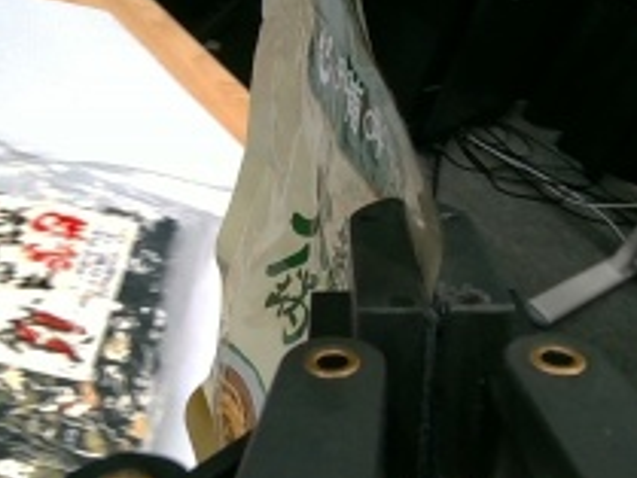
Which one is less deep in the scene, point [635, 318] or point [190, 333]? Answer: point [190, 333]
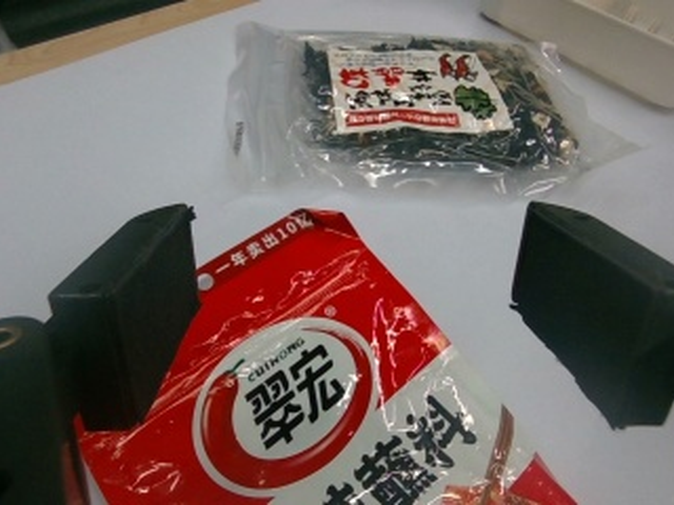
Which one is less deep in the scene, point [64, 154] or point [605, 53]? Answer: point [64, 154]
